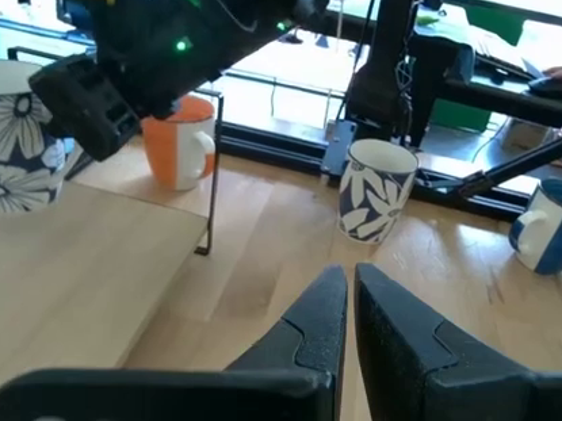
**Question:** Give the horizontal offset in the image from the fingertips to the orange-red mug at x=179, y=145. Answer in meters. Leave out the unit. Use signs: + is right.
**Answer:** -0.159

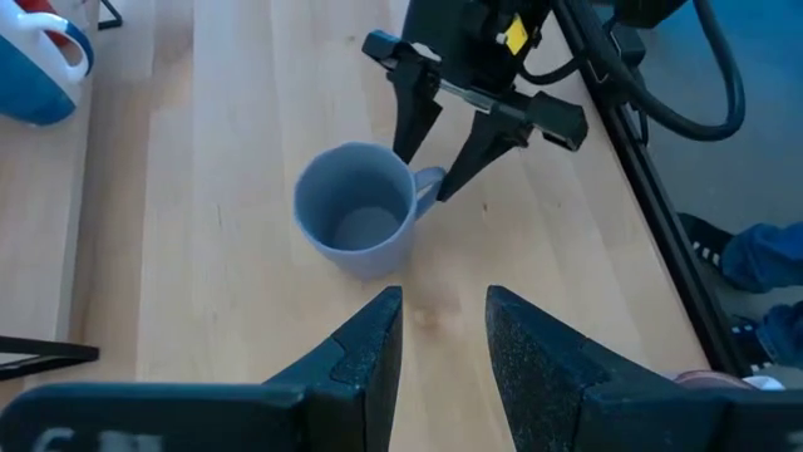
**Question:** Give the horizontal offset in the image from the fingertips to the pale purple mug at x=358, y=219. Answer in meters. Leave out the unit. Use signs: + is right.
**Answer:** -0.055

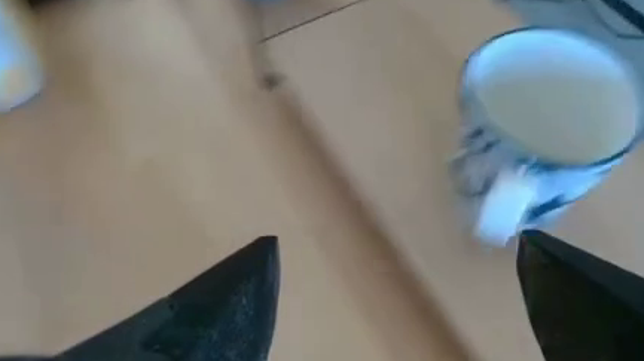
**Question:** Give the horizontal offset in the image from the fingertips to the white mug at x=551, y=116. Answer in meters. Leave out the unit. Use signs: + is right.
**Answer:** +0.084

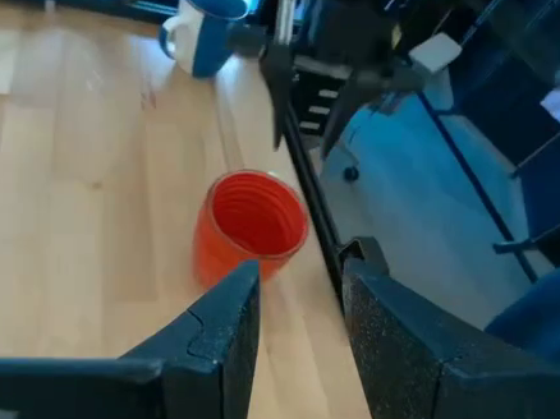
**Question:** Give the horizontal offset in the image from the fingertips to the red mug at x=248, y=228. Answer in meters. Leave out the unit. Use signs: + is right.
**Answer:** -0.024

